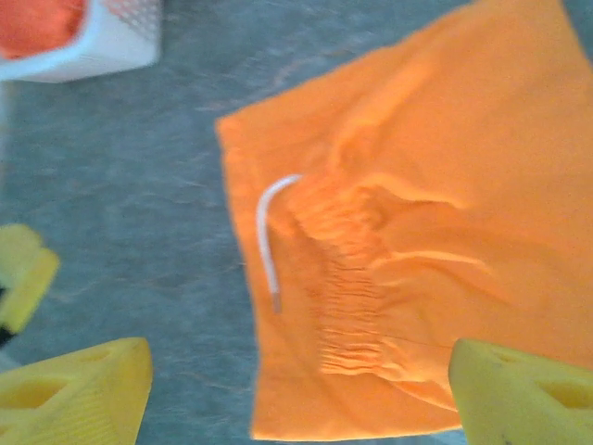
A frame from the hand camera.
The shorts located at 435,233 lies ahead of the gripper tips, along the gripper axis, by 14.5 cm.
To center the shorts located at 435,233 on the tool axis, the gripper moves 9.0 cm to the right and 4.2 cm down.
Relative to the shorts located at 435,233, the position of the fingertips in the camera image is lower.
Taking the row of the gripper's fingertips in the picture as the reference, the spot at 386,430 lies below it.
